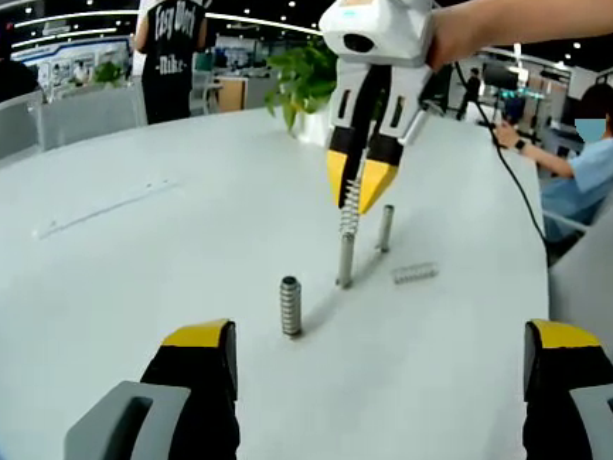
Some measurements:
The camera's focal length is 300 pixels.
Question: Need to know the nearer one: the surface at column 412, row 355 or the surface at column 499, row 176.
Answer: the surface at column 412, row 355

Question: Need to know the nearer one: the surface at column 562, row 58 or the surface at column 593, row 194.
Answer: the surface at column 593, row 194

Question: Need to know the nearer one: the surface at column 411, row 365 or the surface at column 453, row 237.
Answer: the surface at column 411, row 365

